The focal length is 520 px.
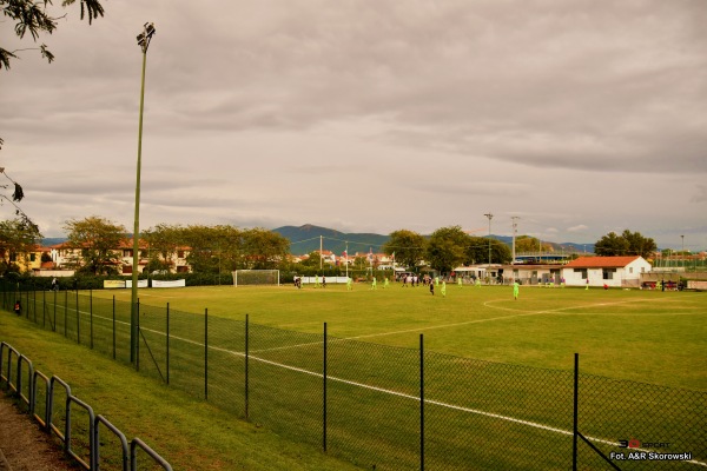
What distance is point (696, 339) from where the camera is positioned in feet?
74.1

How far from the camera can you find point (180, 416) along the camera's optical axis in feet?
37.8

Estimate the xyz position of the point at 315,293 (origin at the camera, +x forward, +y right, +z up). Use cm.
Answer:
(5891, -434, -662)

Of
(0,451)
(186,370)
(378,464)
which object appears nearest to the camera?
(0,451)

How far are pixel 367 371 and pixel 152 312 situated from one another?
2229 centimetres

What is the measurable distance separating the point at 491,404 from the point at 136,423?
803cm

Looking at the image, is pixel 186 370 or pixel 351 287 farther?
pixel 351 287

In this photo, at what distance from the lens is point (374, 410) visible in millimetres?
12203

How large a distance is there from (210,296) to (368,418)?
46.4 meters

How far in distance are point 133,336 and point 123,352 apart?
2799 mm

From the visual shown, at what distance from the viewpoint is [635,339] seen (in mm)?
22844

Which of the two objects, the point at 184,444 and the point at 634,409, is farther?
the point at 634,409

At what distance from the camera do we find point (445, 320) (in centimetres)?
3003

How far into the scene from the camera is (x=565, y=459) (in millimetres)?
9352

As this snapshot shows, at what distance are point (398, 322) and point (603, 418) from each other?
18.4 m

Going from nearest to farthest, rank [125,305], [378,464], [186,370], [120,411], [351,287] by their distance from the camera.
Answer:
[378,464] < [120,411] < [186,370] < [125,305] < [351,287]

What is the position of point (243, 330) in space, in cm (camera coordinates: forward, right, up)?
(2573, -546, -470)

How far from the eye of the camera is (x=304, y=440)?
10547 mm

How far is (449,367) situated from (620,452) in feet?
23.9

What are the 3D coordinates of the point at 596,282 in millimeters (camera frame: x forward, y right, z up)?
(73125, 34268, -6555)

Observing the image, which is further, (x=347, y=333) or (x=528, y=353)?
(x=347, y=333)

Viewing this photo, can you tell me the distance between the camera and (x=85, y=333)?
78.1 feet

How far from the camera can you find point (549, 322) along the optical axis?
1161 inches
